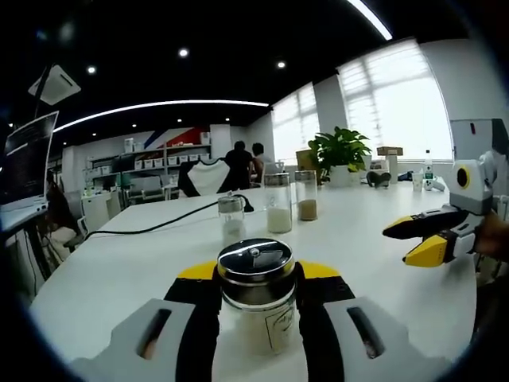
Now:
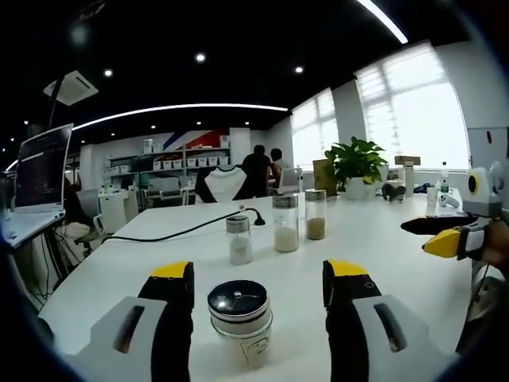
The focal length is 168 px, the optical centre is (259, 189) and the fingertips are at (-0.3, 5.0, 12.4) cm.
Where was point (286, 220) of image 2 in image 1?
[278, 202]
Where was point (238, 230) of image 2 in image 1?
[231, 208]
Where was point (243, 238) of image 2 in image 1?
[236, 220]
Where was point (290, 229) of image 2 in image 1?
[283, 210]
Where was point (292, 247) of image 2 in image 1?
[286, 227]
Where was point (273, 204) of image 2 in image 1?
[265, 183]
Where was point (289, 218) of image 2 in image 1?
[280, 199]
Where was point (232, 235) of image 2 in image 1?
[224, 216]
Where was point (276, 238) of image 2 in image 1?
[269, 219]
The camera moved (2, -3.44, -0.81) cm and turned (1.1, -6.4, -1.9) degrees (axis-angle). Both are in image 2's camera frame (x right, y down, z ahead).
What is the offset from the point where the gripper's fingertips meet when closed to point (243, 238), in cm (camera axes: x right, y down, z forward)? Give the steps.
Match in image 1: (236, 220)
Lens distortion: too large to triangulate
Depth by eye ≈ 29.7 cm
Right of the camera ≈ -3.0 cm
Down from the camera ≈ 8.9 cm
Offset = (right, down, depth) - fingertips = (-3.0, 8.9, 29.7) - (-0.3, 5.0, 12.4) = (-2.7, 3.9, 17.3) cm
Would the fingertips close on that exact spot? no
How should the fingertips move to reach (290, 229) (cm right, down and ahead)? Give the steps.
Match in image 1: (283, 210)
Lens distortion: too large to triangulate
Depth by eye ≈ 33.7 cm
Right of the camera ≈ 6.4 cm
Down from the camera ≈ 8.3 cm
Offset = (right, down, depth) - fingertips = (6.4, 8.3, 33.7) - (-0.3, 5.0, 12.4) = (6.7, 3.3, 21.3) cm
Would the fingertips close on that exact spot? no
